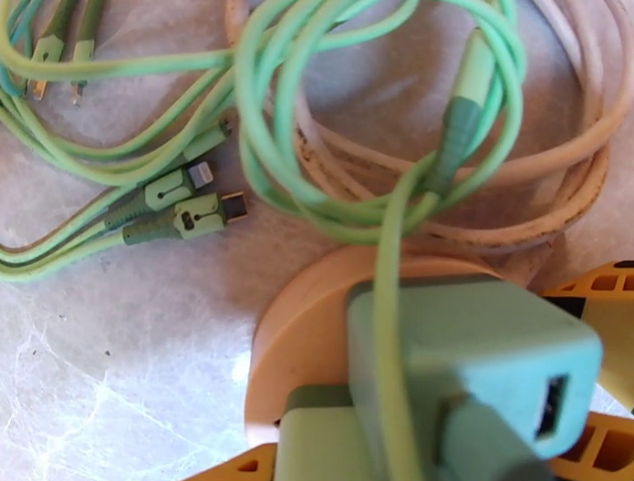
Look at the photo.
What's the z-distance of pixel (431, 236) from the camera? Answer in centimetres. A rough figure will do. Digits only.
11
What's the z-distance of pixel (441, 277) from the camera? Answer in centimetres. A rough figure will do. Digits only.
9
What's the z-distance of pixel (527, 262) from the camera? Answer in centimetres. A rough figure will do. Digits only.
12
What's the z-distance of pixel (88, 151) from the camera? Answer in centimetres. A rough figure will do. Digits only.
10
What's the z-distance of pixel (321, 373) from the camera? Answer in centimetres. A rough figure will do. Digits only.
9
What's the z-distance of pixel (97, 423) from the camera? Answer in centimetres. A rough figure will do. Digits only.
13
